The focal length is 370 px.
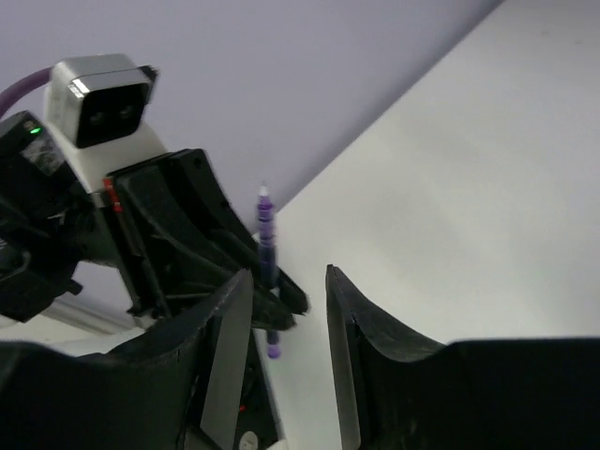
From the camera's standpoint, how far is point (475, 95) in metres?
0.510

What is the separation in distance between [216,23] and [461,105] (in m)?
0.361

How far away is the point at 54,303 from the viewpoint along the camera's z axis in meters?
0.641

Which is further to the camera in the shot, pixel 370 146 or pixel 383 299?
pixel 370 146

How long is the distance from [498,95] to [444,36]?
19.0 centimetres

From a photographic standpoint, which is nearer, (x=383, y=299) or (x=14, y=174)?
(x=14, y=174)

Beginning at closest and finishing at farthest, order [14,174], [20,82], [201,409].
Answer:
[201,409], [14,174], [20,82]

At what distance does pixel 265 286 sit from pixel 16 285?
198mm

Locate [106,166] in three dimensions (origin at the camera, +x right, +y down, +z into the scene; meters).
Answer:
(-0.112, -0.035, 0.210)

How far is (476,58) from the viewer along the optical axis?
0.548 m

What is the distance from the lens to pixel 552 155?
38.9 centimetres

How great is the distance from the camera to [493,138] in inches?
17.71

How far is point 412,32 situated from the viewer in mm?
588

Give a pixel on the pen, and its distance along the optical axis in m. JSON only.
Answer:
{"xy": [267, 234], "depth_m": 0.197}

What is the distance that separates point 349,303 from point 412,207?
0.396 metres

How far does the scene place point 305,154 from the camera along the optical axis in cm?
66.0

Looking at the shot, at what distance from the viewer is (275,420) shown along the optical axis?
1.433 feet

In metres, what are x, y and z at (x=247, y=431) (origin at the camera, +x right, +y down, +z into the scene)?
(-0.064, 0.243, 0.438)
